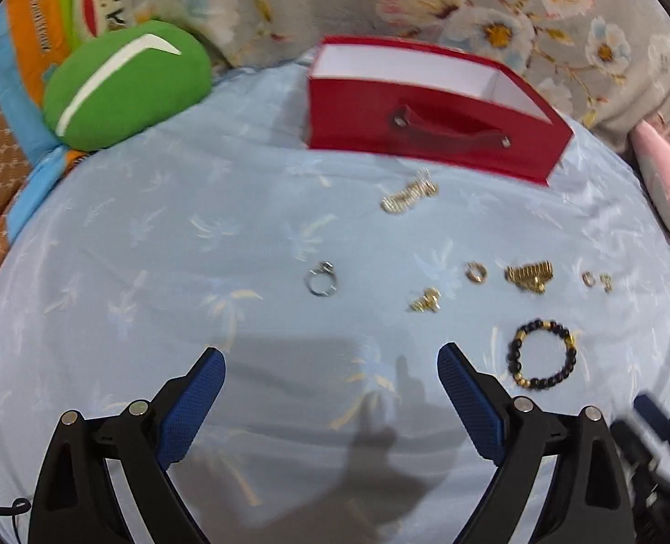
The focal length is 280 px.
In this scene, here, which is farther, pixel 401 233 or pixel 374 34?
pixel 374 34

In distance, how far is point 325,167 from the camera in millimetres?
275

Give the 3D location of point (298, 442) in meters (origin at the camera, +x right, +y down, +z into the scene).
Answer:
(-0.019, 0.090, 0.130)

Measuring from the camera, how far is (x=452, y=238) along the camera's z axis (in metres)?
0.223

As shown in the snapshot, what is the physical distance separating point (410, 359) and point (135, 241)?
0.245m

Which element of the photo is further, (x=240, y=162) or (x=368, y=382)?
(x=240, y=162)

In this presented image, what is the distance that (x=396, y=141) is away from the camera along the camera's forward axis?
282 millimetres

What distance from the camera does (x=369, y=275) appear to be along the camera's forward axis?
19.7 centimetres

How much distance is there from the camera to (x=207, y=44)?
1.340 ft

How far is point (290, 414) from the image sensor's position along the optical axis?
0.454 ft

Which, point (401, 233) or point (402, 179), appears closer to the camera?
point (401, 233)

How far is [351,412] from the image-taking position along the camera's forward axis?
0.141m

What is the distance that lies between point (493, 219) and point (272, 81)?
1.408 ft

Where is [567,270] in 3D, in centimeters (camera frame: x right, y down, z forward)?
(22.7, -0.1, 20.7)

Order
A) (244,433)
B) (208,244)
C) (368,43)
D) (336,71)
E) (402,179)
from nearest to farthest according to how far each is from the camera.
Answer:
(244,433), (208,244), (402,179), (368,43), (336,71)

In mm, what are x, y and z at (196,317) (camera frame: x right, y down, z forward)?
(-92, 31, 171)

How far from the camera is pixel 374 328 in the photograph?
17.2 cm

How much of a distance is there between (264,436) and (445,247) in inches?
7.39

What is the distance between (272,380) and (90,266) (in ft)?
0.681

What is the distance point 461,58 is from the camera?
353 millimetres

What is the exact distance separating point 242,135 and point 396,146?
0.195 meters

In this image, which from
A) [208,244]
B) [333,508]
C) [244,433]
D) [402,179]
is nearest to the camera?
[333,508]

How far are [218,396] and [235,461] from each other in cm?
3.9
